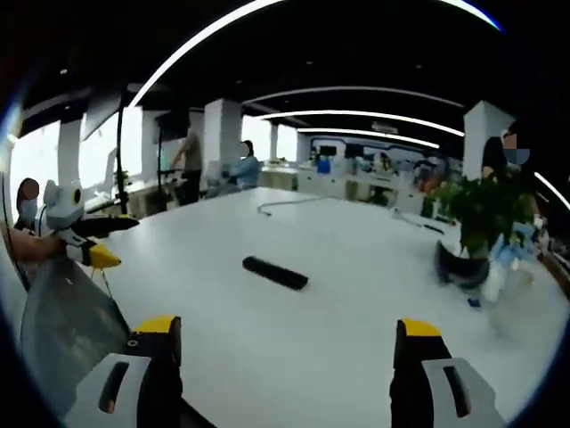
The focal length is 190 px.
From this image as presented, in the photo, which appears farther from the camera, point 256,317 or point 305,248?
point 305,248

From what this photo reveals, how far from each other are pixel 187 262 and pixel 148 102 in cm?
423.3

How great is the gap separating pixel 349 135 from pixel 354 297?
5.975 meters

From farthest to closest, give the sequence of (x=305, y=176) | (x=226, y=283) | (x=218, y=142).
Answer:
(x=218, y=142), (x=305, y=176), (x=226, y=283)

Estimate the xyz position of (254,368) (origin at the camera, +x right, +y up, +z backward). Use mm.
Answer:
(-41, -175, -189)

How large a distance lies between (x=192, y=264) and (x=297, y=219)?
1.430 feet

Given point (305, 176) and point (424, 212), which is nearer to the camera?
point (424, 212)

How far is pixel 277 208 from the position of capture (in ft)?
2.887

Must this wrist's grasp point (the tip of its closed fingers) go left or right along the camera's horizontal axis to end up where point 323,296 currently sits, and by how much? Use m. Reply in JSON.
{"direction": "right", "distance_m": 0.058}

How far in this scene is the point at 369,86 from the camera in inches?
98.29

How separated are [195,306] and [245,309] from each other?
0.090m

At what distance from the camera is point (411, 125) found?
3.920 meters

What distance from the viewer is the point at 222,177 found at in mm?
2898

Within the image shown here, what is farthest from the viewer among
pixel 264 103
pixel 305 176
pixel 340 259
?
pixel 264 103

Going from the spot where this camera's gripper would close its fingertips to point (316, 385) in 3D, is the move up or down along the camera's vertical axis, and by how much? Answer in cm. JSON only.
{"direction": "down", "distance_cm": 13.1}

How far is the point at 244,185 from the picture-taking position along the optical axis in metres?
2.447

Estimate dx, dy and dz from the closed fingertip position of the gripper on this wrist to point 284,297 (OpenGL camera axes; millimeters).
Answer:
(-15, -66, -198)

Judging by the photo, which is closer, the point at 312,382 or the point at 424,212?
the point at 312,382

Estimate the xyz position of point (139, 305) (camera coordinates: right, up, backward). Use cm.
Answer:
(-27.3, -14.0, -25.0)

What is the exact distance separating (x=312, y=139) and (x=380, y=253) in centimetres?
592.2

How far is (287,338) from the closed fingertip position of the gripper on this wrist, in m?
0.151

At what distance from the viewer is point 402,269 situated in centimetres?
40.6

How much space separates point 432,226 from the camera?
0.727 meters

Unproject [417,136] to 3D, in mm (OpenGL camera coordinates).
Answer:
(3864, 2753, -4081)

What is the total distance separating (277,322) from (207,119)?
14.773ft

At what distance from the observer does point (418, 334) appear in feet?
0.230

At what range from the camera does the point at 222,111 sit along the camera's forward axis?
10.760 ft
